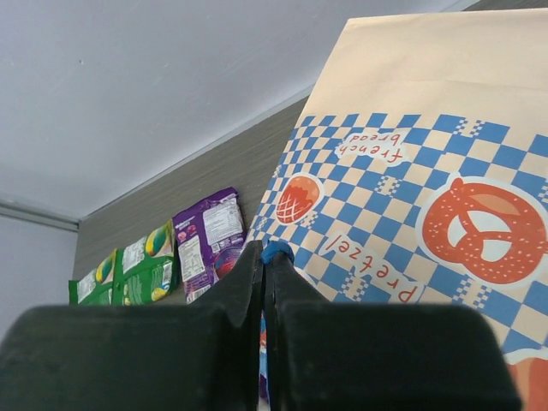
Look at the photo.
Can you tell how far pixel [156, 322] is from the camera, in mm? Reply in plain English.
The camera is separated from pixel [156, 322] by 34 mm.
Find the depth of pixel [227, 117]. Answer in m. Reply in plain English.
The distance between the lens and pixel [227, 117] is 0.578 m.
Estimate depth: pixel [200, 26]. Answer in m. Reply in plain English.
Along the camera's viewing axis, pixel [200, 26] is 0.422 m out.
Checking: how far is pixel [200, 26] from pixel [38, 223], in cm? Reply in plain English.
The straight-line distance between pixel [200, 26] and pixel [38, 223] is 66.0 cm.
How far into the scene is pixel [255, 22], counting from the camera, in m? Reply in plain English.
The camera sees pixel [255, 22] at a depth of 0.425 m.
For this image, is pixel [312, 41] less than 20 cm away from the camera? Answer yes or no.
no
